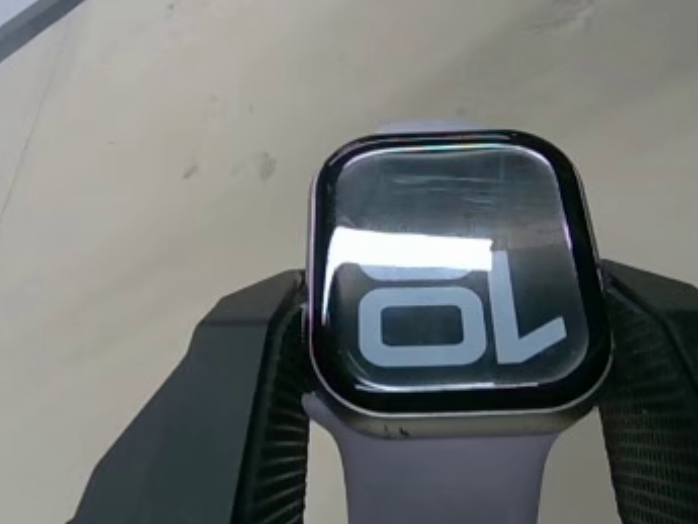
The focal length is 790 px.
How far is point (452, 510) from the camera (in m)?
0.088
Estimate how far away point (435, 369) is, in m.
0.084
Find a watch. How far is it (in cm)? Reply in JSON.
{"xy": [456, 310], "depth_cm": 8.8}
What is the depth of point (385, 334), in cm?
8.7
